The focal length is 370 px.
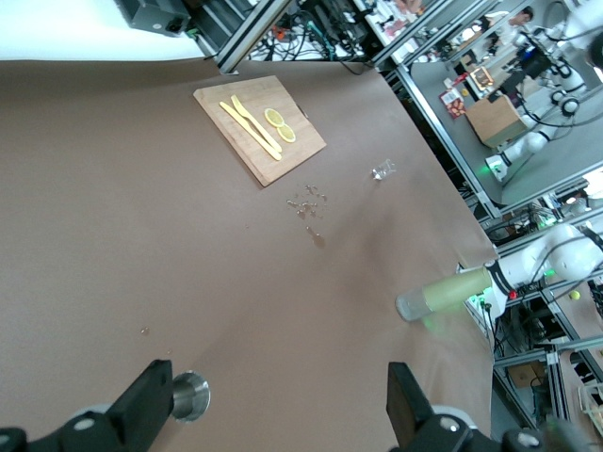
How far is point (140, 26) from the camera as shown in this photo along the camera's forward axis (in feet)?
2.355

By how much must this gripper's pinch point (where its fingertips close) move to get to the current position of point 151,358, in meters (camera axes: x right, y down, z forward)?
(-0.185, 0.101, 0.296)

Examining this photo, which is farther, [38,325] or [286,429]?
[286,429]

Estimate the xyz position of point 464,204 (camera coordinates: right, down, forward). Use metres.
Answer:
(0.817, -0.128, 1.859)

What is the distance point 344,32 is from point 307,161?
937mm

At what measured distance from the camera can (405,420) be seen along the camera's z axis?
12.1 cm

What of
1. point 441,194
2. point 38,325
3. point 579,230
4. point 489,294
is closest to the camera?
point 38,325

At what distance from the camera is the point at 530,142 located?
264.7cm

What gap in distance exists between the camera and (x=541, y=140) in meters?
2.612

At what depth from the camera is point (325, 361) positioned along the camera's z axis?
0.673m

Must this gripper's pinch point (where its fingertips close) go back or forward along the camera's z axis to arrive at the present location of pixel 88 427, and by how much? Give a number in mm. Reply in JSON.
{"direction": "back", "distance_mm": 63}

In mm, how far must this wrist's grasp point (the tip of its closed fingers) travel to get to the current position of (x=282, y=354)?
470

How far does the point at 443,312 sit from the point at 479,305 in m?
0.241

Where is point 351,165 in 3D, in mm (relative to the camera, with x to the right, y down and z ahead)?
(144, -199, 1123)

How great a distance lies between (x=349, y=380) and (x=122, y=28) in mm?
796

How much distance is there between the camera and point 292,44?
3.916 feet

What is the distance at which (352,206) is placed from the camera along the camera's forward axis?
101.0cm

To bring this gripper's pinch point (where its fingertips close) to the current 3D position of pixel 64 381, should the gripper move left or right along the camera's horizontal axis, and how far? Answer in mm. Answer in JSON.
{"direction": "left", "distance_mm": 248}

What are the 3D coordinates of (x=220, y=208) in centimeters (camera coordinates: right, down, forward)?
(-15.3, -3.8, 65.8)

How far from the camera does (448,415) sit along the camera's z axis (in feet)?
0.347

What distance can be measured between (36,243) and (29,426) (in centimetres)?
19.6

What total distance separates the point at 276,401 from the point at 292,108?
720 millimetres

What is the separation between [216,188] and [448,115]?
239.9cm

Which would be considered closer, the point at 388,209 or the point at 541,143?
the point at 388,209

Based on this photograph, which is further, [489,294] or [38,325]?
[489,294]

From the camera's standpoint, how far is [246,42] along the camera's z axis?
2.545 ft

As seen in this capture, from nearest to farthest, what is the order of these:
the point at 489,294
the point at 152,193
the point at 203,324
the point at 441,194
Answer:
the point at 203,324 < the point at 152,193 < the point at 489,294 < the point at 441,194
